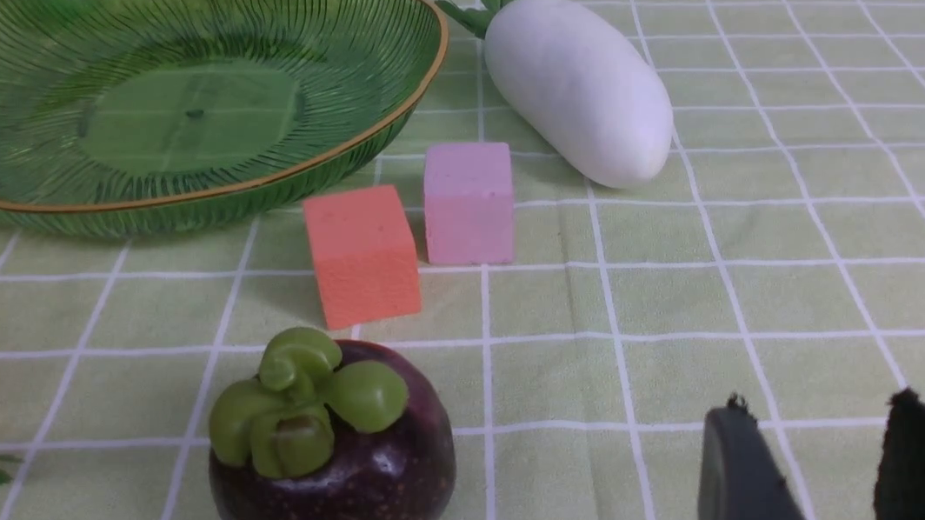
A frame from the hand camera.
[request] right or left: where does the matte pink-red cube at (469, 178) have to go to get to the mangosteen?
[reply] Left
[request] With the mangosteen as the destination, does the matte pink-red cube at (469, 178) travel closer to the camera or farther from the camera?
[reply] Closer
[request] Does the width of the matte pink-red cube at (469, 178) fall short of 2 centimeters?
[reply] No
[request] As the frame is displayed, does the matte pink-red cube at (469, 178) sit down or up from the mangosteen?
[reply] Up
